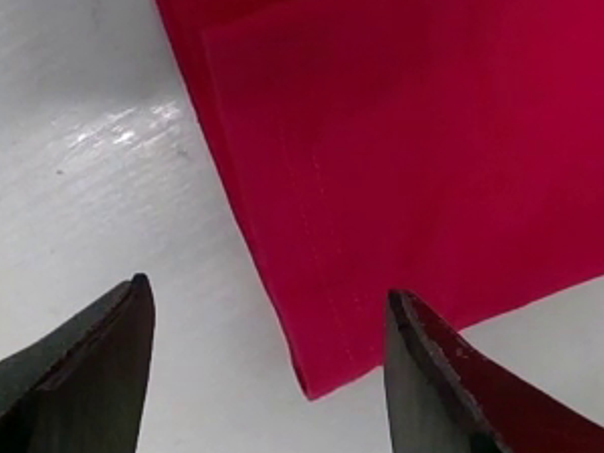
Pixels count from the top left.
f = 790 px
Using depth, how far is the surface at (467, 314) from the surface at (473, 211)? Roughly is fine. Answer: roughly 0.04 metres
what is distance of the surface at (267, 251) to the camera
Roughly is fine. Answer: roughly 0.21 metres
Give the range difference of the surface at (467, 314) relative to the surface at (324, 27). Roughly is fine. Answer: roughly 0.05 metres
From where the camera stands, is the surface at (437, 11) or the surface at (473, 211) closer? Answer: the surface at (437, 11)
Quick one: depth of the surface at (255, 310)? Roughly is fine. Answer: roughly 0.23 metres
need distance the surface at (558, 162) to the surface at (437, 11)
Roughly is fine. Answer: roughly 0.06 metres
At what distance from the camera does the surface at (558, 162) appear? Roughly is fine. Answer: roughly 0.21 metres
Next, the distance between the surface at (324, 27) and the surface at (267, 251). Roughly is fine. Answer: roughly 0.06 metres
